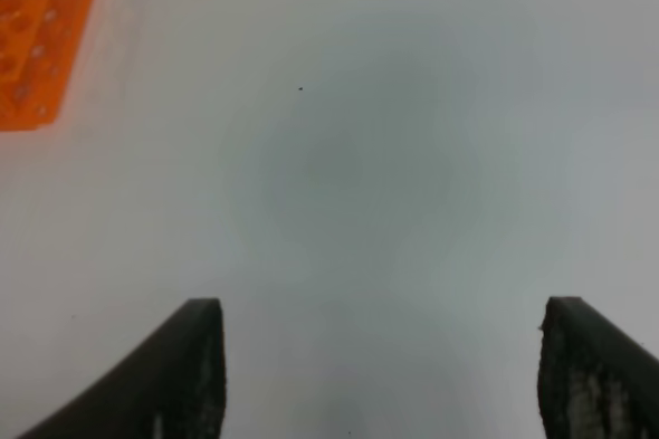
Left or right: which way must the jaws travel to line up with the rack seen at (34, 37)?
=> left
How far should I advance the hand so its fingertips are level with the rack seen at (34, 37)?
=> 32.2 cm
